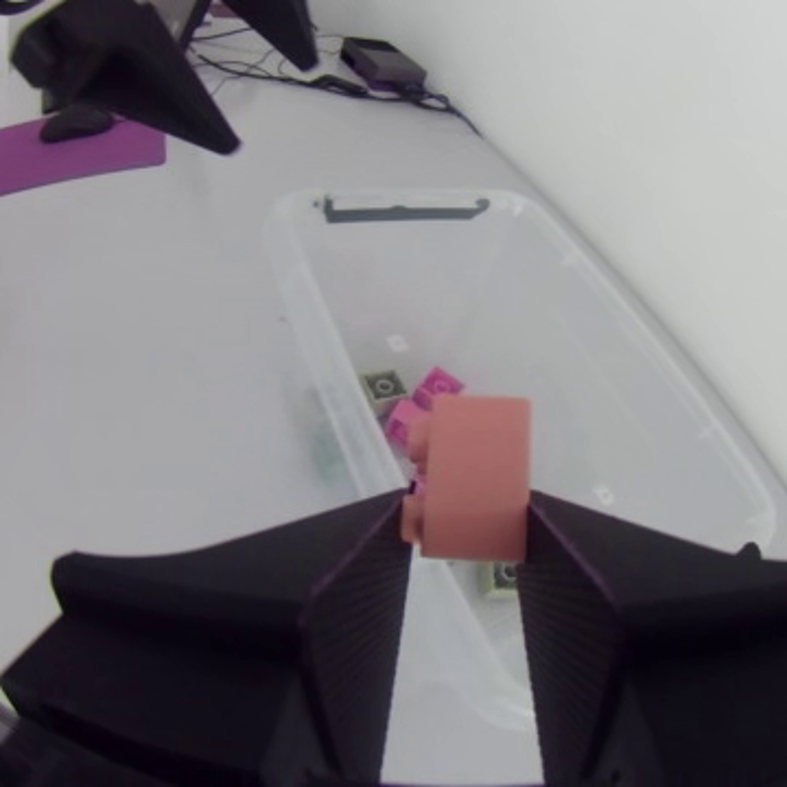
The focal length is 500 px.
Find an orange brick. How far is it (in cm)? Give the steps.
Location: (473, 464)
Edges: (464, 394), (464, 560)
Size in pixels = 560 - 394 = 166 px
Real size ≈ 3.2 cm
Distance = focal length × real size / size in pixels = 500 × 3.2 / 166 = 9.6 cm
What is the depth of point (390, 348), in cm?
44.7
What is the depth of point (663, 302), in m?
0.640
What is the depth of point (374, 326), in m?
0.458
